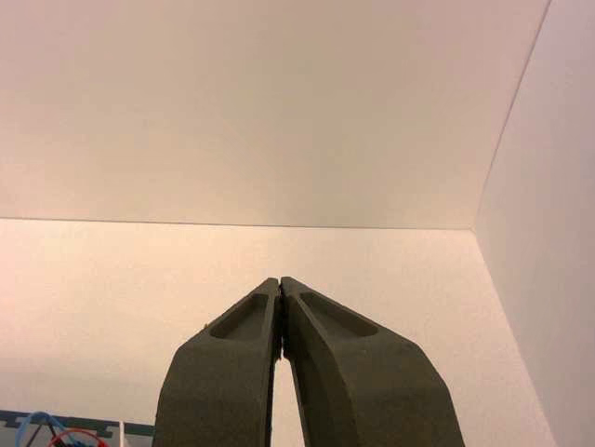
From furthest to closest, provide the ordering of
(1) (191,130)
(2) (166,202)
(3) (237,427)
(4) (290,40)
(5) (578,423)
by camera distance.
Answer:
1. (2) (166,202)
2. (1) (191,130)
3. (4) (290,40)
4. (5) (578,423)
5. (3) (237,427)

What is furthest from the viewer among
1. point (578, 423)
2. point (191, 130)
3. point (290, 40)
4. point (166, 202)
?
point (166, 202)

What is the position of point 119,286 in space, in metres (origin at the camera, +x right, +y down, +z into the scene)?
(-0.282, 0.100, 0.603)

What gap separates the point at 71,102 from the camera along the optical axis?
577 millimetres

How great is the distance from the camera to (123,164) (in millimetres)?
644

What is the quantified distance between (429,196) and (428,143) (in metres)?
0.098

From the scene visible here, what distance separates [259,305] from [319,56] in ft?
1.600

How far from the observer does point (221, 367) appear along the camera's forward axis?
7.5 cm

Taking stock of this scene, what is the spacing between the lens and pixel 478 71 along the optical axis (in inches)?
21.33

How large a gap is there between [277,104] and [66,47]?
31.0 centimetres

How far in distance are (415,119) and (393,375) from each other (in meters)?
0.561

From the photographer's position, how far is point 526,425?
1.525 feet

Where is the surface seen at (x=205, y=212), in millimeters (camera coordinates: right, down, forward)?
(-166, -19, 701)

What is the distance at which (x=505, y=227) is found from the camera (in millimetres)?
593

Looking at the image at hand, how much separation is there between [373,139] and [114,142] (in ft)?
1.345

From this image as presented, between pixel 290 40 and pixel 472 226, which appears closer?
pixel 290 40

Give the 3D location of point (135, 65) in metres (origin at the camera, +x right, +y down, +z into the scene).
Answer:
(-0.231, -0.225, 0.540)

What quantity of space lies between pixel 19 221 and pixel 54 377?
384 mm

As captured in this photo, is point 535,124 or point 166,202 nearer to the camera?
point 535,124

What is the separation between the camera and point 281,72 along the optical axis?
1.785 feet

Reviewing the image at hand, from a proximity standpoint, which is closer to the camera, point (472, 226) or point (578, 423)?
point (578, 423)

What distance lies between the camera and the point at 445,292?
1.979ft

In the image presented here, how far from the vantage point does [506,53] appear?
1.733 feet
